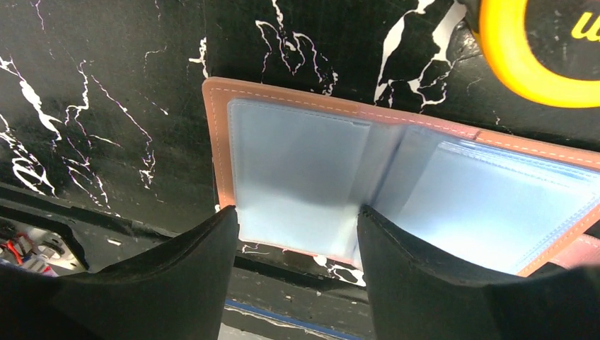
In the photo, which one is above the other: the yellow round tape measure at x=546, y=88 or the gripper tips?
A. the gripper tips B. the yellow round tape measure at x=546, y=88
B. the yellow round tape measure at x=546, y=88
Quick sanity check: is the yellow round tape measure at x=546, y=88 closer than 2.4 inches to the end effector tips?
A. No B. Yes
A. No
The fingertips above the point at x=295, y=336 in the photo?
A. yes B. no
A. yes
